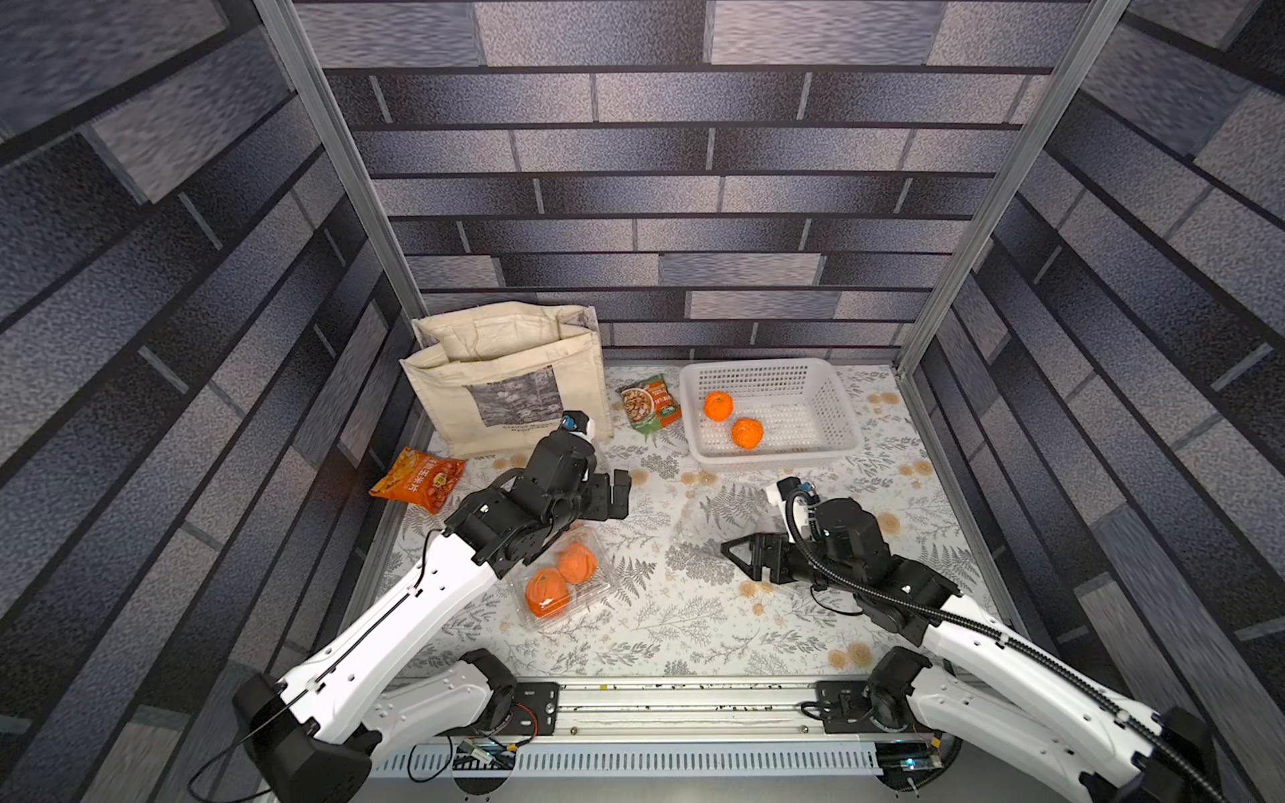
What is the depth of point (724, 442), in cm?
108.1
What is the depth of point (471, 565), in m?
0.466
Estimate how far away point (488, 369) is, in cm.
85.8
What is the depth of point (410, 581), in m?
0.453
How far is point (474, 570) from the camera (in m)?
0.465
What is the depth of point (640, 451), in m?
1.071
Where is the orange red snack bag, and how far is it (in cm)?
(423, 480), 97.0 cm
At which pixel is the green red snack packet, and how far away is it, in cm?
(650, 407), 113.6 cm
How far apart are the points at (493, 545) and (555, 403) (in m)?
0.538
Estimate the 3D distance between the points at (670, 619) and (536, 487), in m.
0.448
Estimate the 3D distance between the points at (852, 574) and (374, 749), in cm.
53.6
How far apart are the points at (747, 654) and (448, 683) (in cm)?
46.9
